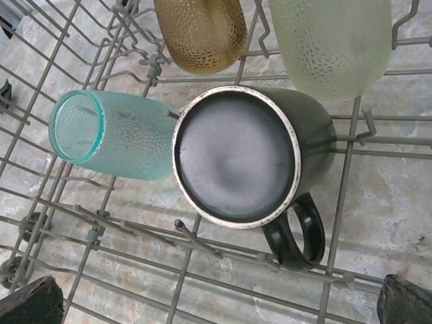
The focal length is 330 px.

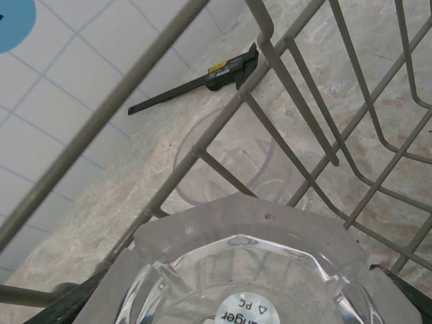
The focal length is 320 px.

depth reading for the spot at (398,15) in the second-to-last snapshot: 31 cm
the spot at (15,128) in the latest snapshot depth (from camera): 45 cm
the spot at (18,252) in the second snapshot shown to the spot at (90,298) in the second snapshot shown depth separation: 44 cm
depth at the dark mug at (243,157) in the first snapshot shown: 18 cm
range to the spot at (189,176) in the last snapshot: 36 cm
